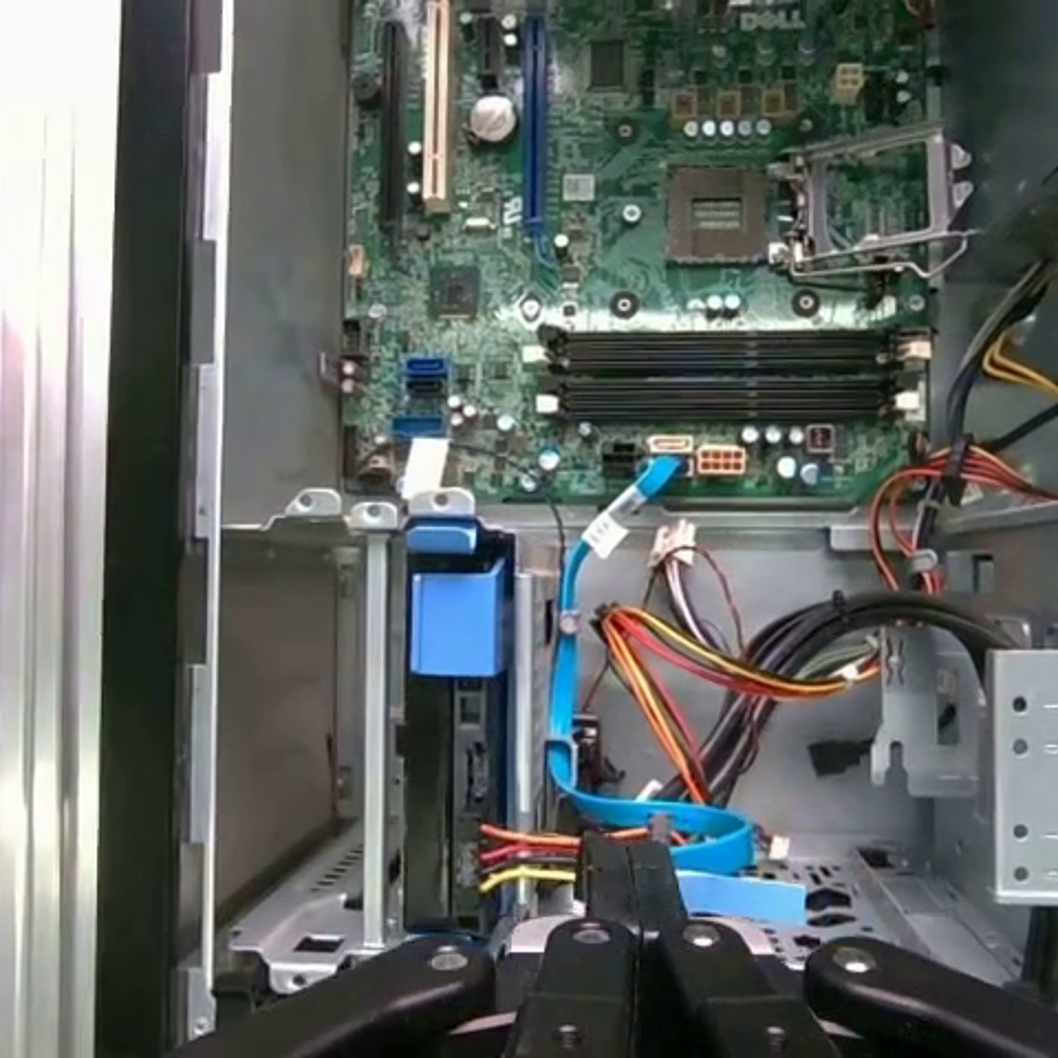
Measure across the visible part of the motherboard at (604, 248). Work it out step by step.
True size ≈ 24.4 cm
Endpoints: (348, 245), (941, 253)
Size in the image = √((941 − 348)² + (253 − 245)²) = 593 px
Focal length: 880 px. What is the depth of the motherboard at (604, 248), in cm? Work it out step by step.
Distance from the camera = focal length × true size / size in the image = 880 × 24.4 / 593 = 36.2 cm
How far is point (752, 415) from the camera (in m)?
0.35
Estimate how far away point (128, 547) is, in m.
0.21
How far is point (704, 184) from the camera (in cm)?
36.2
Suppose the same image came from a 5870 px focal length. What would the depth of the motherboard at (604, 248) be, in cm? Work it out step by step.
Distance from the camera = focal length × true size / size in the image = 5870 × 24.4 / 593 = 241.5 cm
